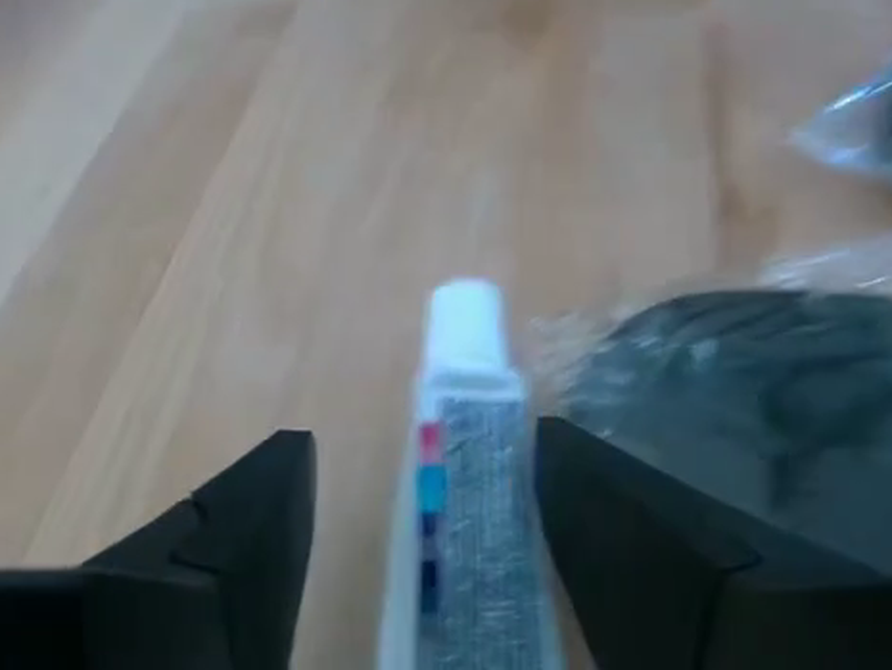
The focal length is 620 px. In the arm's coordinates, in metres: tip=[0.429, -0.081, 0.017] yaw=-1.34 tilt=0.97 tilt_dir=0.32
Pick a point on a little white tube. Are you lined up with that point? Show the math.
Little white tube: pixel (470, 457)
Spot straight below the gripper: (421, 440)
Error right in the picture ≈ 0.008 m
Error up in the picture ≈ -0.005 m
Picture right, in the arm's axes = (cos(yaw), sin(yaw)) = (cos(-1.34), sin(-1.34)) = (0.229, -0.973)
Picture up, in the arm's axes = (-sin(yaw), cos(yaw)) = (0.973, 0.229)
Move = error right × picture right + error up × picture up = 0.008 × (0.229, -0.973) + (-0.005) × (0.973, 0.229) = (-0.003, -0.009) m
Goal = tip + move = (0.429, -0.081) + (-0.003, -0.009) = (0.426, -0.090) m
Length of the move = √((-0.003)² + (-0.009)²) = 0.009 m
Lined up (within 0.02 m)? 0.009 < 0.02, so yes
